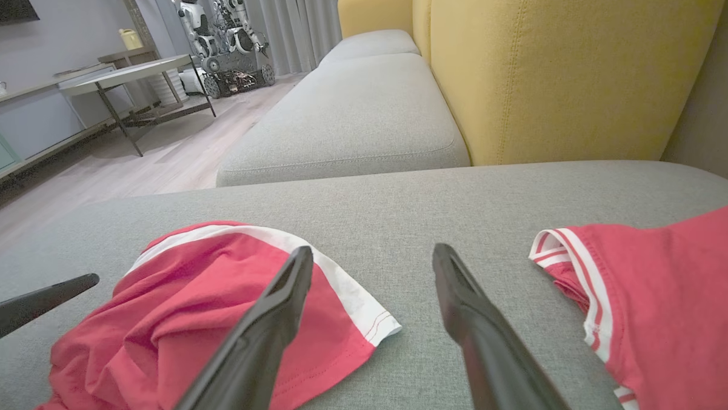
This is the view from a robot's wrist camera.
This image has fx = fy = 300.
which one is more distant the spot at pixel column 227, row 59 or the spot at pixel column 591, row 248
Options: the spot at pixel column 227, row 59 | the spot at pixel column 591, row 248
=> the spot at pixel column 227, row 59
which one is more distant the spot at pixel column 502, row 282 or the spot at pixel column 330, row 17
Options: the spot at pixel column 502, row 282 | the spot at pixel column 330, row 17
=> the spot at pixel column 330, row 17
which one is more distant the spot at pixel column 73, row 94 or the spot at pixel column 188, row 93
Options: the spot at pixel column 188, row 93 | the spot at pixel column 73, row 94
=> the spot at pixel column 188, row 93
